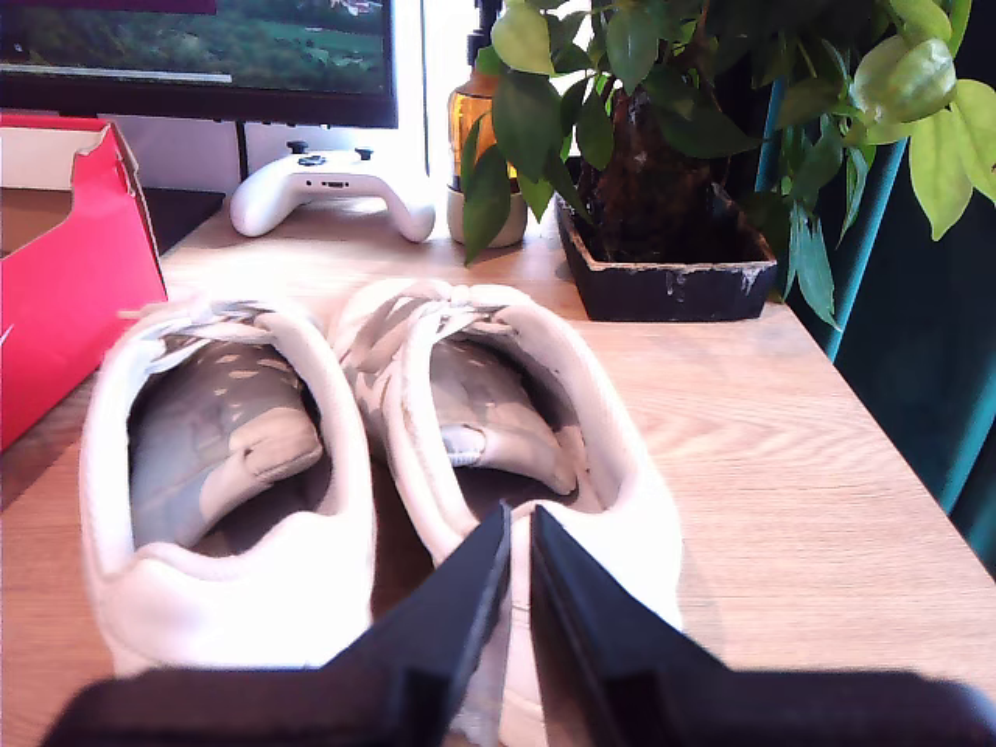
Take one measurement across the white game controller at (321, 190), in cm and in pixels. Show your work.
Actual span ≈ 15.0 cm
Opposite edges: (237, 188), (433, 194)
Span in pixels = sqrt((433 - 237)^2 + (194 - 188)^2) = 196 px
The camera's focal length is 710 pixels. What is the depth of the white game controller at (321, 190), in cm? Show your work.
Distance = focal length * actual span / span in pixels = 710 * 15.0 / 196 = 54.3 cm
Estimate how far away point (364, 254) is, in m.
0.533
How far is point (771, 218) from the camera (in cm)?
48.1
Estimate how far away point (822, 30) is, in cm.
37.9
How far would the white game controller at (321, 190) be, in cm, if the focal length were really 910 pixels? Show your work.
Distance = focal length * actual span / span in pixels = 910 * 15.0 / 196 = 69.6 cm
